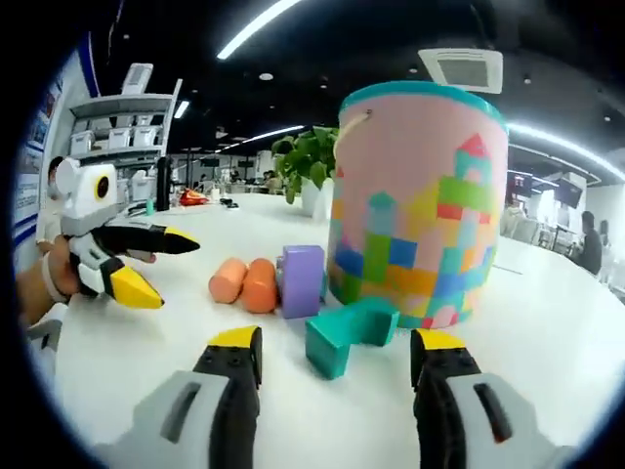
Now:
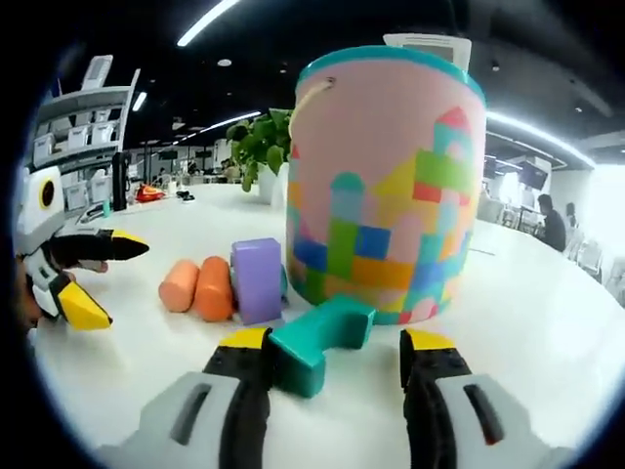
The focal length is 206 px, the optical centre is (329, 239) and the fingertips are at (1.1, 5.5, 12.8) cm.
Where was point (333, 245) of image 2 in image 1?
[368, 254]
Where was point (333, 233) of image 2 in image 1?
[368, 243]
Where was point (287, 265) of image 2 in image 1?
[327, 270]
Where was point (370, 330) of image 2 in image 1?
[394, 330]
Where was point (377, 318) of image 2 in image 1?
[402, 320]
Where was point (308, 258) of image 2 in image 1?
[347, 265]
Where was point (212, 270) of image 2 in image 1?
[259, 269]
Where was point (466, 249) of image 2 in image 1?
[488, 264]
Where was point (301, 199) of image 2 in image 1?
[342, 213]
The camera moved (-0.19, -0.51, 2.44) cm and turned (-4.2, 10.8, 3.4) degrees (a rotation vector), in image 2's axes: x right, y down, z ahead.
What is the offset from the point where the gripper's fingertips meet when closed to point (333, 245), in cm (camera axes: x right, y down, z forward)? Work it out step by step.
Same point in image 1: (368, 254)
Lens distortion: small
With the camera's turn undone = (368, 254) rotated by (4.2, -10.8, -3.4) degrees = (329, 238)
Parallax in y = 238 - 245 = -7 px, too small to triangulate
Estimated depth ≈ 13.8 cm
Right of the camera = (x - centre x) × depth / focal length = (333 - 329) × 13.8 / 206 = 0.3 cm
Down from the camera = (y - centre y) × depth / focal length = (245 - 239) × 13.8 / 206 = 0.4 cm
From the fingertips = (right, down, depth) - fingertips = (0.3, 0.4, 13.8) - (1.1, 5.5, 12.8) = (-0.8, -5.1, 1.0) cm
Between the fingers? no
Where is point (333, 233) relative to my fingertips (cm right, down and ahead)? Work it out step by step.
Same point in image 1: (368, 243)
Lens distortion: small
With the camera's turn undone = (368, 243) rotated by (4.2, -10.8, -3.4) degrees = (328, 227)
Parallax in y = 227 - 233 = -6 px, too small to triangulate
Estimated depth ≈ 13.6 cm
Right of the camera = (x - centre x) × depth / focal length = (333 - 329) × 13.6 / 206 = 0.3 cm
Down from the camera = (y - centre y) × depth / focal length = (233 - 239) × 13.6 / 206 = -0.4 cm
From the fingertips = (right, down, depth) - fingertips = (0.3, -0.4, 13.6) - (1.1, 5.5, 12.8) = (-0.8, -5.9, 0.8) cm
Between the fingers? no
